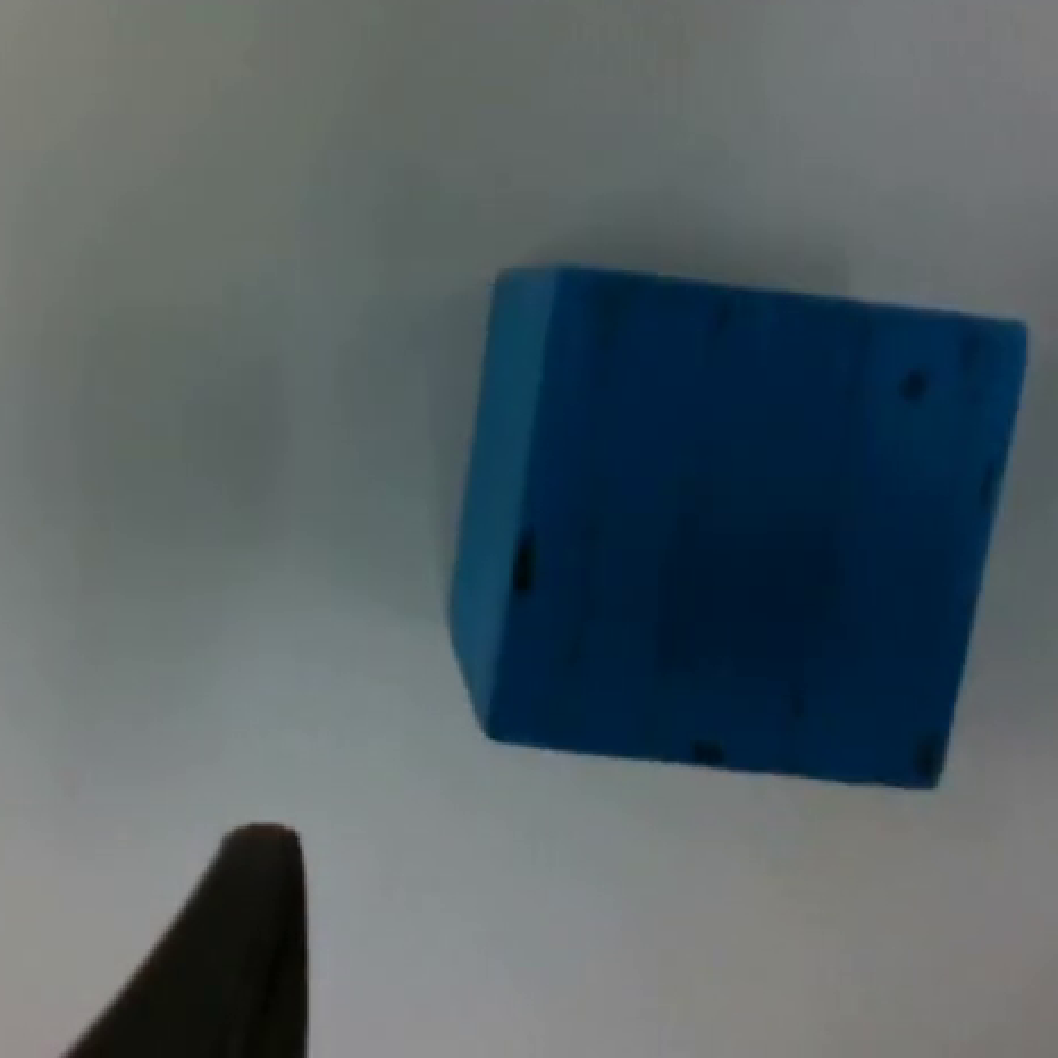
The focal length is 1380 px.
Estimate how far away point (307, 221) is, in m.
0.189
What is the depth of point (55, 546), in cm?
19.4
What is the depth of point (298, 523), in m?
0.195
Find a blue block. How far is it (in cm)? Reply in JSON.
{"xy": [732, 525], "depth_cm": 14.1}
